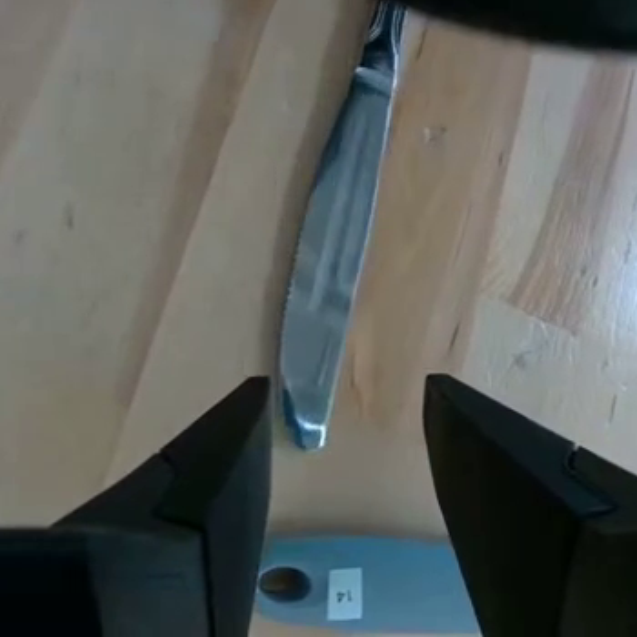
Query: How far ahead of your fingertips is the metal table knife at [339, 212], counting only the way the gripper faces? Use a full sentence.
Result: Along where the gripper points, the separation between its tips and the metal table knife at [339, 212] is 0.069m.
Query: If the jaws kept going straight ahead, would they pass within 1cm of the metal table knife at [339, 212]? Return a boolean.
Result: false
